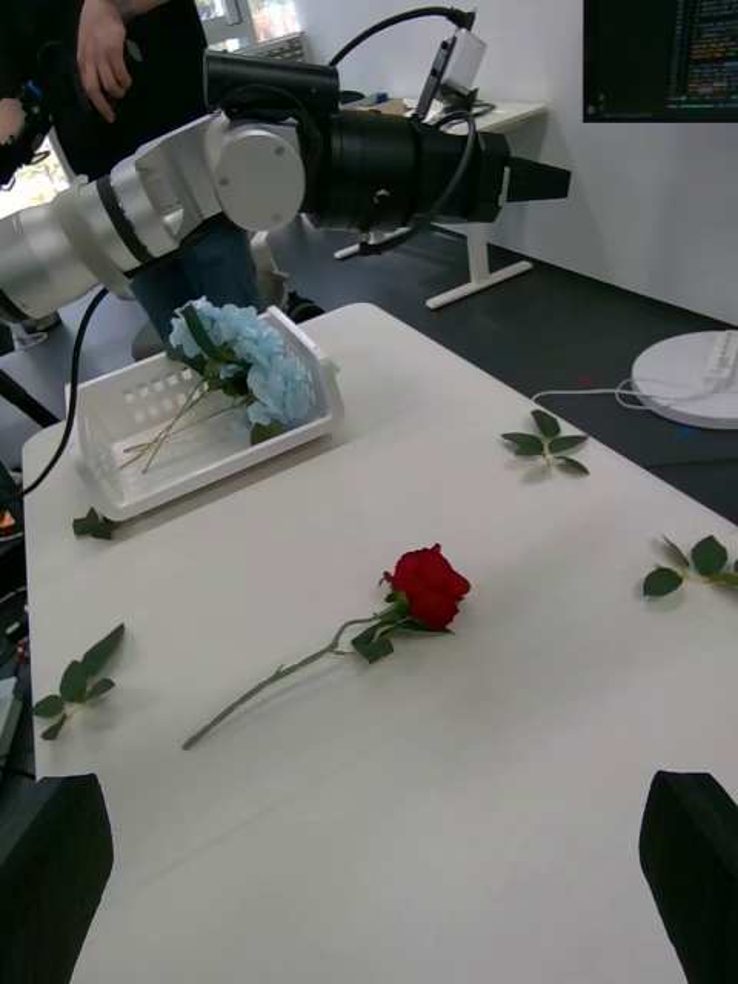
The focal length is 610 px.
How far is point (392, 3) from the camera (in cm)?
297.6
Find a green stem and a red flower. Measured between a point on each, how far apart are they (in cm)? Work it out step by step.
Green stem: at (334, 643), depth ≈ 61.4 cm
Red flower: at (431, 589), depth ≈ 58.0 cm
Gap in the image plane ≈ 11.2 cm
Depth gap = 61.4 - 58.0 = 3.4 cm
Distance = √(gap in the image plane² + depth gap²) = √(11.2² + 3.4²) = 11.7 cm
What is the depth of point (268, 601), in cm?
67.7
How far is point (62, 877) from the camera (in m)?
0.091
